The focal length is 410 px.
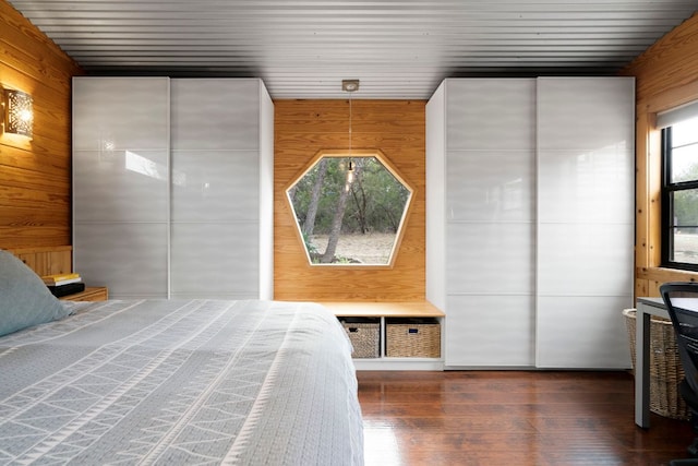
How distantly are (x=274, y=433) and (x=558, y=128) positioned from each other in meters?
3.35

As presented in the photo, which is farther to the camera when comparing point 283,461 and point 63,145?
point 63,145

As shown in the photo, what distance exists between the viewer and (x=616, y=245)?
331cm

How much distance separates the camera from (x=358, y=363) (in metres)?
3.45

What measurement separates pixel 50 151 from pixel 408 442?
3.26 meters

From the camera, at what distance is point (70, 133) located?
3307mm

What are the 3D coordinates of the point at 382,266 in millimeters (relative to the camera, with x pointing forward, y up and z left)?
(4102, -341, -336)

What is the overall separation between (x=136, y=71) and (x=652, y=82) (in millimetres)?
4223

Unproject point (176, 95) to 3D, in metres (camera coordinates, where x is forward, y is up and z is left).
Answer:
(3.32, 1.12, 1.41)

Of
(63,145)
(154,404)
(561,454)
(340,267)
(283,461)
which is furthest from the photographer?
(340,267)

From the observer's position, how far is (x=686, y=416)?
8.45ft

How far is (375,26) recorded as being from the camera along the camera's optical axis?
283 cm

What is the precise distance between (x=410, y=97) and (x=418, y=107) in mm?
130

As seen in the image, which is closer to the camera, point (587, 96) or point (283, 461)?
point (283, 461)

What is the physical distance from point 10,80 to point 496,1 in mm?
3218

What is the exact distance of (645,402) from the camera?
96.2 inches

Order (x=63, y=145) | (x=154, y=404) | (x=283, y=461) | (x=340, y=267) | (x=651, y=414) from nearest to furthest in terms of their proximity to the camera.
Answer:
(x=283, y=461) → (x=154, y=404) → (x=651, y=414) → (x=63, y=145) → (x=340, y=267)

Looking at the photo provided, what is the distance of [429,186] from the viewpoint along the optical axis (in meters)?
3.92

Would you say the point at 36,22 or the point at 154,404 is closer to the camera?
the point at 154,404

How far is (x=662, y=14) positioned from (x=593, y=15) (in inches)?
18.3

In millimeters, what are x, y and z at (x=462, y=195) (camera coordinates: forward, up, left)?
(3363, 307, -944)

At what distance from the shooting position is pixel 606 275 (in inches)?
130

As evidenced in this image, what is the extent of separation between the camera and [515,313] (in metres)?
3.35
